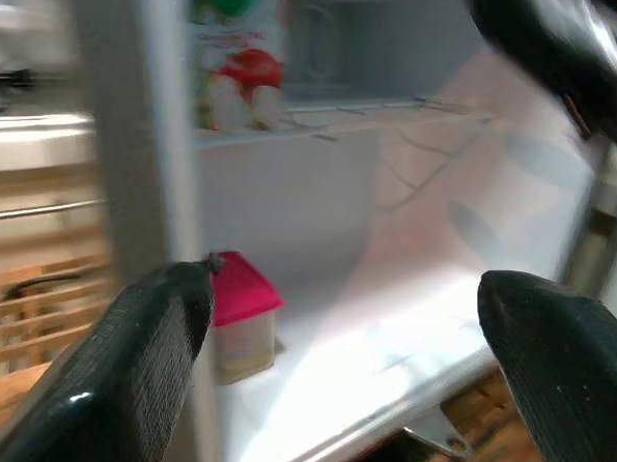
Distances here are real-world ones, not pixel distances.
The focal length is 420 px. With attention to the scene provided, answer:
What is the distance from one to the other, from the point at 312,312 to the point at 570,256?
258 mm

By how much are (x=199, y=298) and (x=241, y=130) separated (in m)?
0.219

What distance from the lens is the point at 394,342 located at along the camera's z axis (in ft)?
1.275

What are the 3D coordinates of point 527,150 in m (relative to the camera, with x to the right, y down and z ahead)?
(0.216, -0.079, 0.412)

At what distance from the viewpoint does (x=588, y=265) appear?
39.4cm

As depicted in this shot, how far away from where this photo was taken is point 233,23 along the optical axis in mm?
273

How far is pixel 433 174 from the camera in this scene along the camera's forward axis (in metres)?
0.508

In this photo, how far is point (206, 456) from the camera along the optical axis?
8.76 inches

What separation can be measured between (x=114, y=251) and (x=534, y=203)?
1.303ft

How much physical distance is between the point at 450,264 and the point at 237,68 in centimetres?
35.2

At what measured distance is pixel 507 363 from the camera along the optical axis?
87mm

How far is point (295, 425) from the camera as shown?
30.1 cm

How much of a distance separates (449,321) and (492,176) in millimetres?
162

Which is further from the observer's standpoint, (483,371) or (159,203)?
(483,371)

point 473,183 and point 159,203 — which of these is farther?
point 473,183

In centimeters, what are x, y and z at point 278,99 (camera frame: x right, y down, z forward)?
(-2.1, -9.0, 28.9)

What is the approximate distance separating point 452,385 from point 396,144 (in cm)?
27.1

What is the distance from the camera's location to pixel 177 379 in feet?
0.265

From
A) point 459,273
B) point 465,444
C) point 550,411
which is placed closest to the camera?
point 550,411

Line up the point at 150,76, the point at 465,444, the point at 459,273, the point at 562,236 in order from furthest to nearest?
the point at 459,273
the point at 562,236
the point at 465,444
the point at 150,76

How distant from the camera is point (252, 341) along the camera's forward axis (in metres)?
0.323

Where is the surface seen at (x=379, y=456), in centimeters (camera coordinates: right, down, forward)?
(5.7, 18.3, 33.7)

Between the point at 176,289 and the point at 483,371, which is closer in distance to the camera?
the point at 176,289
